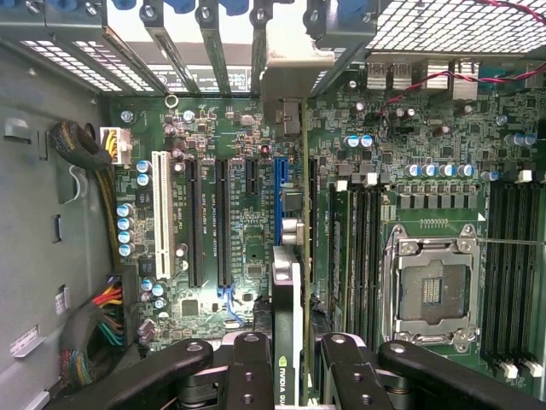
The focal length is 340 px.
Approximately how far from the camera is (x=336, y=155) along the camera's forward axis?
0.792 ft

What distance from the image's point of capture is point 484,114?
24.7 cm

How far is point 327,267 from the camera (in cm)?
24.8

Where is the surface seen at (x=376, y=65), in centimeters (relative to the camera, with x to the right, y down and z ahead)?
(6.9, -9.5, 22.0)

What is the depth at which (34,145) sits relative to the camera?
0.518 ft

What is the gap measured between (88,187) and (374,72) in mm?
199

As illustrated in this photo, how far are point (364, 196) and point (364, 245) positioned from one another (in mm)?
37

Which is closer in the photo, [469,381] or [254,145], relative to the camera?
[469,381]

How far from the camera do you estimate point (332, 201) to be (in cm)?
24.1

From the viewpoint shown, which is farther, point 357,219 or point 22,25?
point 357,219

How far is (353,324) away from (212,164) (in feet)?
0.516

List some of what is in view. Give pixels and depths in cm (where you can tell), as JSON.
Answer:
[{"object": "motherboard", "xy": [206, 127], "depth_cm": 23.3}, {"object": "gpu", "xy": [283, 278]}, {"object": "CPU socket", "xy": [438, 285], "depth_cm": 25.5}]

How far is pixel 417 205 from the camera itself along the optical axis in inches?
9.60

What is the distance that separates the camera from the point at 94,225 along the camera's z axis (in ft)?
0.706

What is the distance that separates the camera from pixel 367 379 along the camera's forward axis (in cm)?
8.3

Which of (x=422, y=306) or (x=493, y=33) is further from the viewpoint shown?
(x=422, y=306)

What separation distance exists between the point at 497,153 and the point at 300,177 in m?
0.151

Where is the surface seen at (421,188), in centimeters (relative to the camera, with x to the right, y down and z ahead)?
(11.0, -1.5, 24.8)
